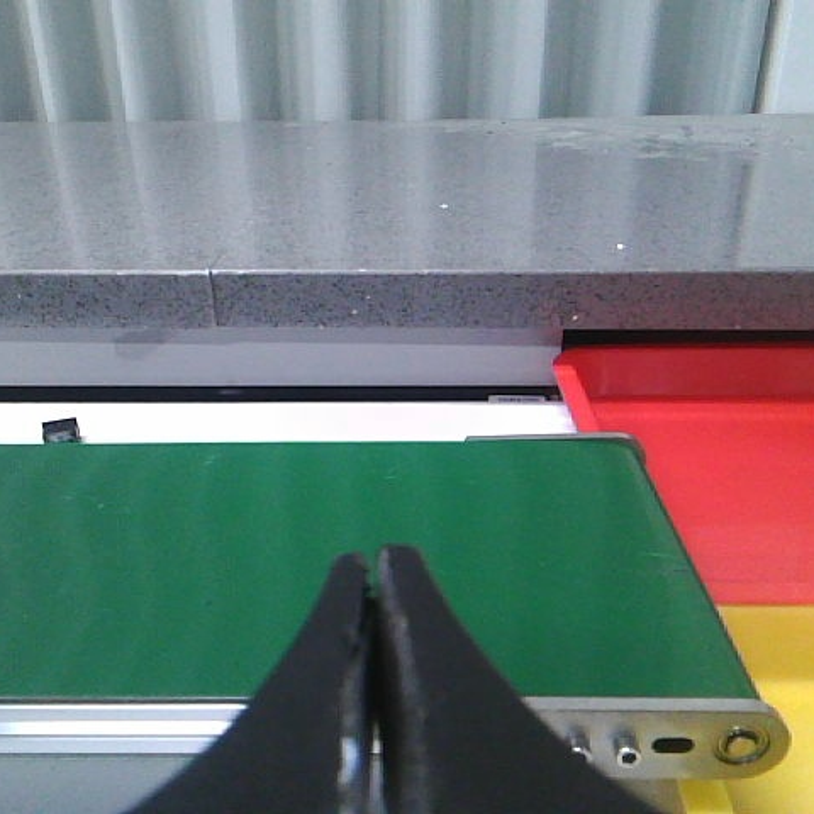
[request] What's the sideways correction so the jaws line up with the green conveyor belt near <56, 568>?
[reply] From here, 4.6 inches to the left.
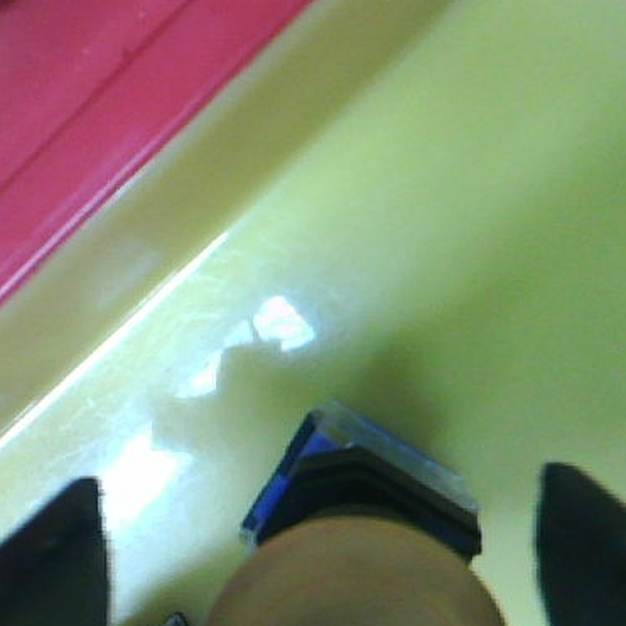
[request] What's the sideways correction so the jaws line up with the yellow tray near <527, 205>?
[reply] From here, 1.5 inches to the right.
